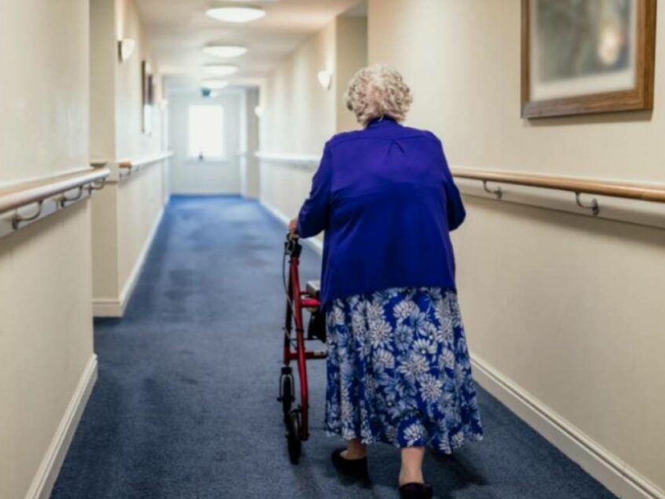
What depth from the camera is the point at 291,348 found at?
5.01 meters

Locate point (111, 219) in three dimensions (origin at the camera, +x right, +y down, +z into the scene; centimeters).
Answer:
(-158, -21, 631)

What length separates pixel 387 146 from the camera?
9.79ft

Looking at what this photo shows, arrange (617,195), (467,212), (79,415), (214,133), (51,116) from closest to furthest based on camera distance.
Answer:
(617,195) → (51,116) → (79,415) → (467,212) → (214,133)

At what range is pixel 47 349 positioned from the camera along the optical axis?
10.2 feet

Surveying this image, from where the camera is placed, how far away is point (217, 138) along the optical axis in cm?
2262

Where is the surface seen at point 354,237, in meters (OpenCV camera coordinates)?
(0.07, -0.04, 2.95)

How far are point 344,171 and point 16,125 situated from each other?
1047 millimetres

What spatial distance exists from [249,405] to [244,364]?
0.79 meters

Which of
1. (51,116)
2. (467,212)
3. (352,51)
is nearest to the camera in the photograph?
(51,116)

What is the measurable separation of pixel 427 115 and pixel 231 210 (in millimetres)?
11938

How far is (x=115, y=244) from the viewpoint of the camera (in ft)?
20.7

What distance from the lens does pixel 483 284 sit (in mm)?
4385

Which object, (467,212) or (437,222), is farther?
(467,212)

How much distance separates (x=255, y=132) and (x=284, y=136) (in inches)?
269

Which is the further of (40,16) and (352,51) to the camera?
(352,51)

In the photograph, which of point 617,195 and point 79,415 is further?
point 79,415

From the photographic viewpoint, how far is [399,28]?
599cm

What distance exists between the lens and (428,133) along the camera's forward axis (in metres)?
3.04

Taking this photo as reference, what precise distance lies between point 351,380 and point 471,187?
5.82 feet

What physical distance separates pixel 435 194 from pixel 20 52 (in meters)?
1.39

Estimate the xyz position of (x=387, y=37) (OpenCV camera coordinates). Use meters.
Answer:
(0.39, -1.53, 6.35)

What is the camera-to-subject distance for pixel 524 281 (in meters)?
3.82
